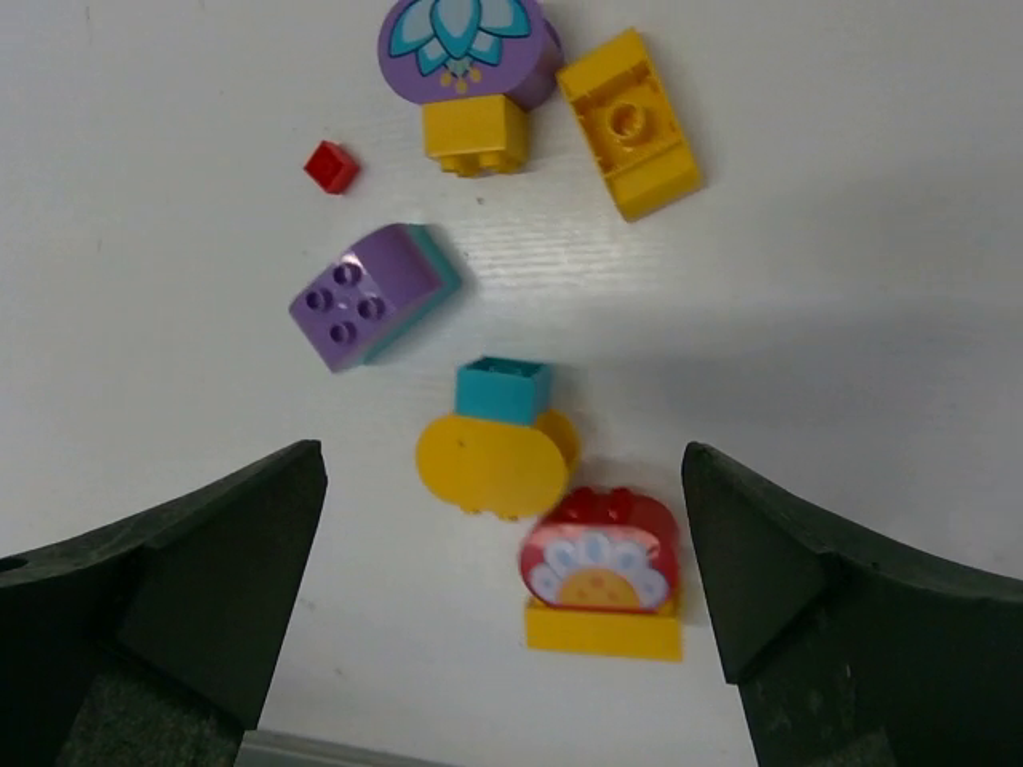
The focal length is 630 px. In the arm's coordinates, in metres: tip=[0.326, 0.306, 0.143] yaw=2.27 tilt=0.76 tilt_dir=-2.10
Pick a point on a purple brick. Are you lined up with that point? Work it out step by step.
Purple brick: pixel (381, 280)
Going straight down, the gripper lands at: (601, 380)
Offset right in the picture: about -0.077 m
Offset up in the picture: about 0.042 m
Picture right, in the arm's axes = (cos(yaw), sin(yaw)) = (cos(2.27), sin(2.27)) = (-0.644, 0.765)
Picture up, in the arm's axes = (-sin(yaw), cos(yaw)) = (-0.765, -0.644)
Move = offset right * picture right + offset up * picture up = -0.077 * (-0.644, 0.765) + 0.042 * (-0.765, -0.644) = (0.017, -0.086) m
Target = tip + move = (0.326, 0.306) + (0.017, -0.086) = (0.343, 0.220) m
Distance to move = sqrt(0.017^2 + (-0.086)^2) = 0.088 m
Lined up (within 0.02 m)? 0.088 >= 0.02, so no
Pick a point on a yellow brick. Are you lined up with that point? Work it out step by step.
Yellow brick: pixel (477, 135)
Going straight down, the gripper lands at: (601, 380)
Offset right in the picture: about -0.041 m
Offset up in the picture: about 0.093 m
Picture right, in the arm's axes = (cos(yaw), sin(yaw)) = (cos(2.27), sin(2.27)) = (-0.644, 0.765)
Picture up, in the arm's axes = (-sin(yaw), cos(yaw)) = (-0.765, -0.644)
Move = offset right * picture right + offset up * picture up = -0.041 * (-0.644, 0.765) + 0.093 * (-0.765, -0.644) = (-0.045, -0.091) m
Target = tip + move = (0.326, 0.306) + (-0.045, -0.091) = (0.281, 0.215) m
Distance to move = sqrt((-0.045)^2 + (-0.091)^2) = 0.102 m
Lined up (within 0.02 m)? 0.102 >= 0.02, so no
